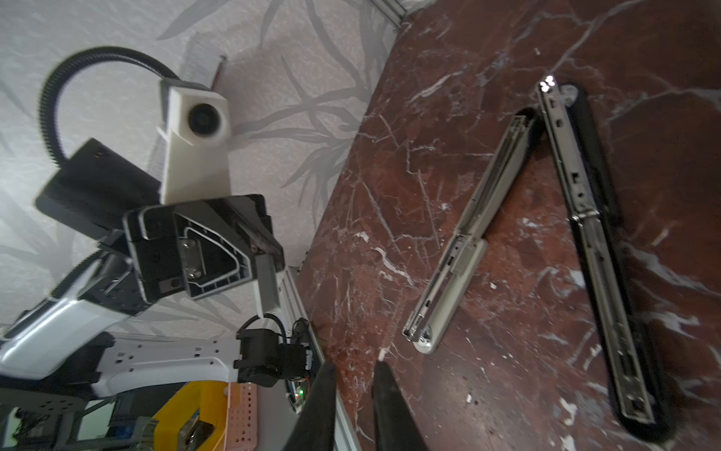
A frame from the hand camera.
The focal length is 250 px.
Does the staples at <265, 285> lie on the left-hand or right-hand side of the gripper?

I'd say left.

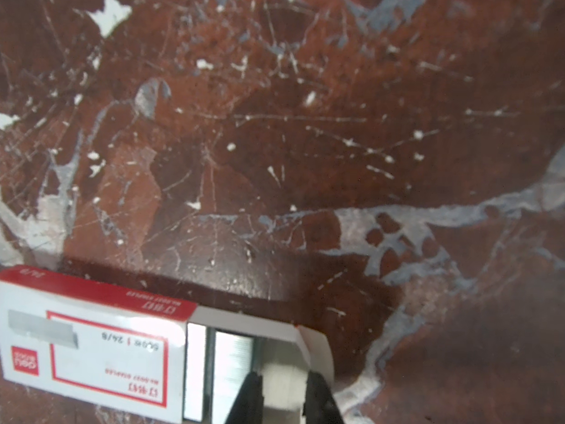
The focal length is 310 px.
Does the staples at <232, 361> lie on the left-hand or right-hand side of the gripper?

I'd say left.

